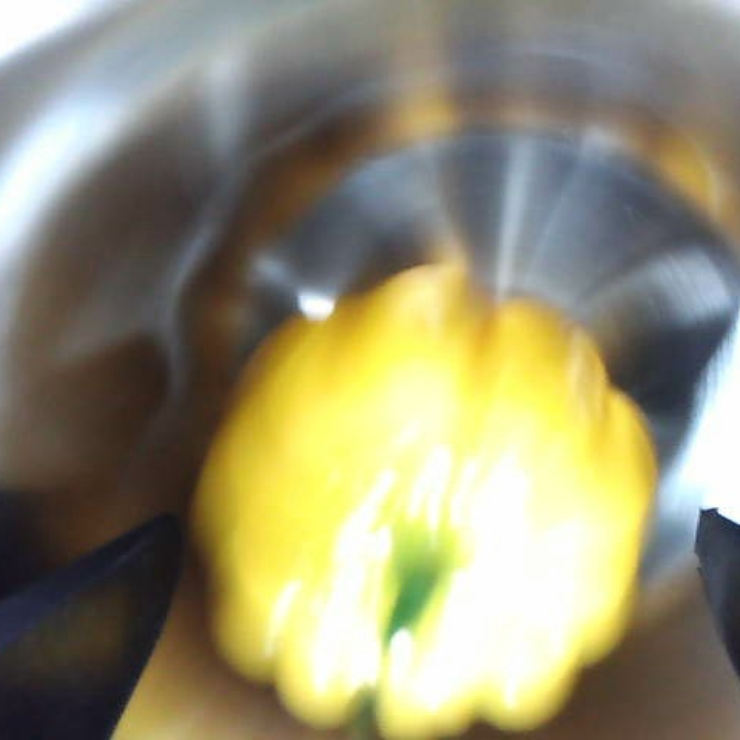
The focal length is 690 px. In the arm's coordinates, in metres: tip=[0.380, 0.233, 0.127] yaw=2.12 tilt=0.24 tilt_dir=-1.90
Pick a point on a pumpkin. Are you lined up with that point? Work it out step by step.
Pumpkin: pixel (426, 571)
Spot straight below the gripper: (443, 534)
Offset right in the picture ≈ 0.000 m
Offset up in the picture ≈ 0.002 m
Picture right, in the arm's axes = (cos(yaw), sin(yaw)) = (cos(2.12), sin(2.12)) = (-0.522, 0.853)
Picture up, in the arm's axes = (-sin(yaw), cos(yaw)) = (-0.853, -0.522)
Move = offset right * picture right + offset up * picture up = 0.000 * (-0.522, 0.853) + 0.002 * (-0.853, -0.522) = (-0.002, -0.001) m
New position = tip + move = (0.380, 0.233) + (-0.002, -0.001) = (0.378, 0.232) m
Distance to move = sqrt((-0.002)^2 + (-0.001)^2) = 0.002 m
Lined up (within 0.02 m)? 0.002 < 0.02, so yes
